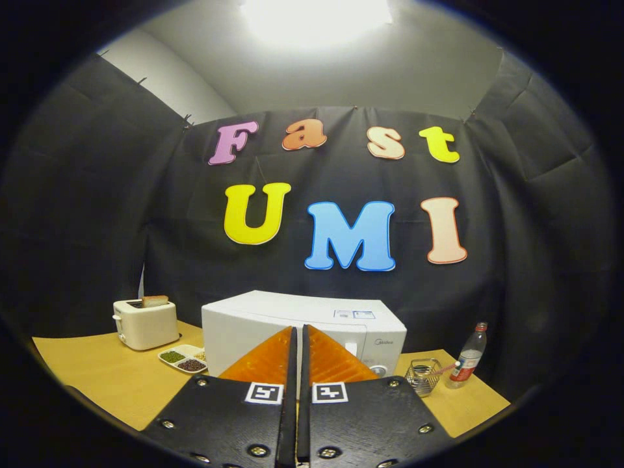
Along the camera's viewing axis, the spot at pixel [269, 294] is 613mm out.
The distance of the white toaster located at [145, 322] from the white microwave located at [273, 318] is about 434mm.
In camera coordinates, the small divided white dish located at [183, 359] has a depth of 419mm.
